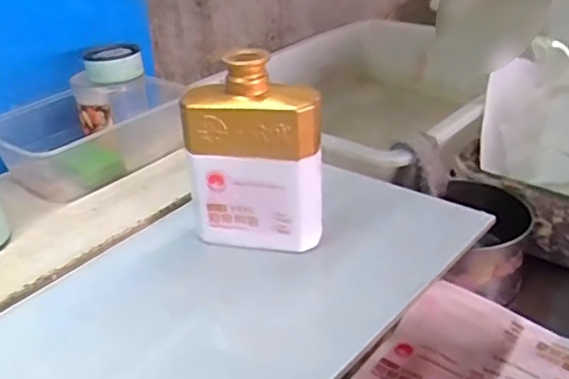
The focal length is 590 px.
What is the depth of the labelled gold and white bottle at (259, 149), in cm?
49.7
